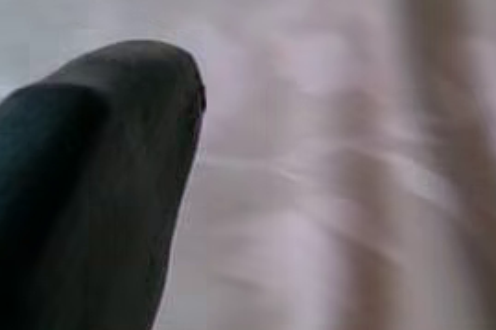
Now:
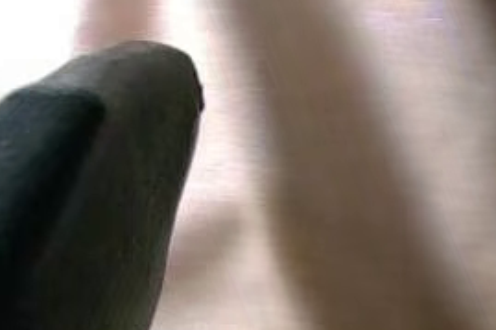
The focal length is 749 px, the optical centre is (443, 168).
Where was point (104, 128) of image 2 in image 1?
on the gripper
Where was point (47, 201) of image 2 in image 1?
on the gripper
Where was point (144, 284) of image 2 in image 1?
on the gripper
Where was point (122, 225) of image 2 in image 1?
on the gripper
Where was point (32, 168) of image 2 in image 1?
on the gripper
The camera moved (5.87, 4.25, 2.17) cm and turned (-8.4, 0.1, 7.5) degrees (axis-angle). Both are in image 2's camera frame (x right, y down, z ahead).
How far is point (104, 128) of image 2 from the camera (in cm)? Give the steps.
In image 1: it moves with the camera, so can't triangulate
Estimated depth: about 7.0 cm
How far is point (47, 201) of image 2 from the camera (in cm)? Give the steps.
In image 1: it moves with the camera, so can't triangulate
Estimated depth: about 6.2 cm
